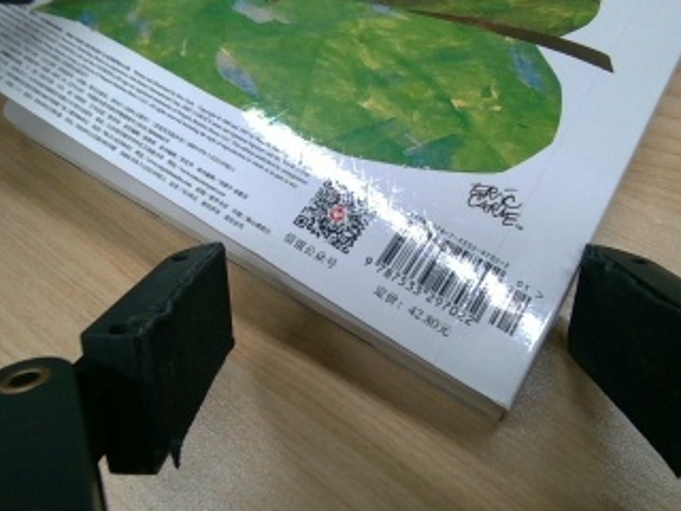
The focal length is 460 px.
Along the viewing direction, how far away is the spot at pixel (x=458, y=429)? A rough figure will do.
Roughly 4 inches.
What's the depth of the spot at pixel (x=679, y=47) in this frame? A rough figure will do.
Roughly 4 inches.
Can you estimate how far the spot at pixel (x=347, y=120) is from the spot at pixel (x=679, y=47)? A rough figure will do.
Roughly 3 inches.
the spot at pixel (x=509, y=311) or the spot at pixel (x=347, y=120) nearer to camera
The spot at pixel (x=509, y=311).
